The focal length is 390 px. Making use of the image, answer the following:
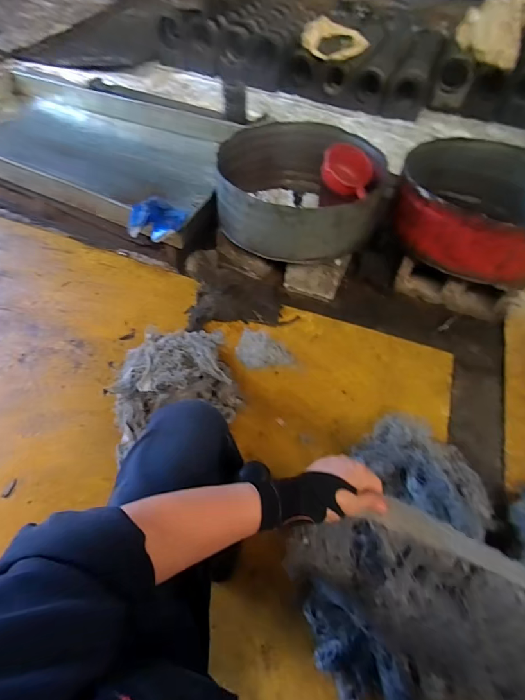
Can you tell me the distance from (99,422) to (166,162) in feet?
3.76

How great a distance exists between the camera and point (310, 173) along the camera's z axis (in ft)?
4.60

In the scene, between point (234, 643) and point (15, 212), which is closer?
point (234, 643)

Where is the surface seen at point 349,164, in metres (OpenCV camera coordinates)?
(0.293, -0.625, 1.305)

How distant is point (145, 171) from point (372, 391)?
1.24 metres

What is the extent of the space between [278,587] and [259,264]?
91.3 centimetres

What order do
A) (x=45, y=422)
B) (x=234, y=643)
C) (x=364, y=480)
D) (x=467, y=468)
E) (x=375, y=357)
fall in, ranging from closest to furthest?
(x=364, y=480)
(x=234, y=643)
(x=467, y=468)
(x=45, y=422)
(x=375, y=357)

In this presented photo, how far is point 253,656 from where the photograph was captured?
0.76 meters

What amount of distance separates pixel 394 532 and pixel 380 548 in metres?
0.04

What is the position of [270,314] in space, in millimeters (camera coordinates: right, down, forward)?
(27, -118, 1285)

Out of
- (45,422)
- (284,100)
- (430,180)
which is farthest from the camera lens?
(284,100)

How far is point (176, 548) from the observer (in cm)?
34.3

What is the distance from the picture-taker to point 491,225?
1.09 meters

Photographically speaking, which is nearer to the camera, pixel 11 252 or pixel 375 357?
pixel 375 357

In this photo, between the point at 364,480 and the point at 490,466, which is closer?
the point at 364,480

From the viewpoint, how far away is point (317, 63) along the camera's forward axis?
231.4 centimetres

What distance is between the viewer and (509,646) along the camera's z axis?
1.623ft

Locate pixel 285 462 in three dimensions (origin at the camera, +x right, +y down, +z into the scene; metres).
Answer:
(0.058, 0.281, 0.966)

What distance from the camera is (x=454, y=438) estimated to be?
105.9 centimetres

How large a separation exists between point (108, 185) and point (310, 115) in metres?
1.42

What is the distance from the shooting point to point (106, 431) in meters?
1.01

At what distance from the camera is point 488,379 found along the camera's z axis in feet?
3.77

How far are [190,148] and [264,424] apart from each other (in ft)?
4.21
